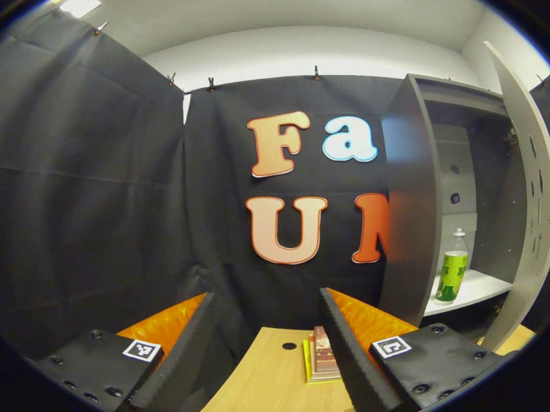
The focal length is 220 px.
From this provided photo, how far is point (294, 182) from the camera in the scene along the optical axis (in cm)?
90.5

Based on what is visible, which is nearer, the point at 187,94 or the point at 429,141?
the point at 429,141

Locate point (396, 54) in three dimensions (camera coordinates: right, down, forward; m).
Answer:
(1.043, -1.397, 1.157)

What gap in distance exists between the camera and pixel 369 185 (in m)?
0.823

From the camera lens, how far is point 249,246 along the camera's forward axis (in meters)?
0.957

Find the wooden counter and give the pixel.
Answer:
(266,389)

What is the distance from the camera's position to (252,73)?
1015 mm

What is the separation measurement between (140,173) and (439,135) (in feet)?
3.749

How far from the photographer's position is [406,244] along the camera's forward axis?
51.6 centimetres

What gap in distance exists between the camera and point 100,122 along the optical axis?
0.462m

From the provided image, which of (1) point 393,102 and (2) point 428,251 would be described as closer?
(2) point 428,251

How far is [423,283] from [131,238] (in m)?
0.842

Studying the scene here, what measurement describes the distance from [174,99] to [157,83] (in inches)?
6.09

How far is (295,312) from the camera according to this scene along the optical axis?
89.5cm

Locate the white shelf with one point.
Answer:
[477,287]

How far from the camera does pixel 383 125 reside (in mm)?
667

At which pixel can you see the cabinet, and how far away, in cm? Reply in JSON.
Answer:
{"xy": [409, 199], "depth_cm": 50.7}

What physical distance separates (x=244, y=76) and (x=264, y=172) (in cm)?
67.9

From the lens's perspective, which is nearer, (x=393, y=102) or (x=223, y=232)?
(x=393, y=102)

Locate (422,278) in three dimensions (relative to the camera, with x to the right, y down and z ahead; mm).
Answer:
(337, 190, 388)
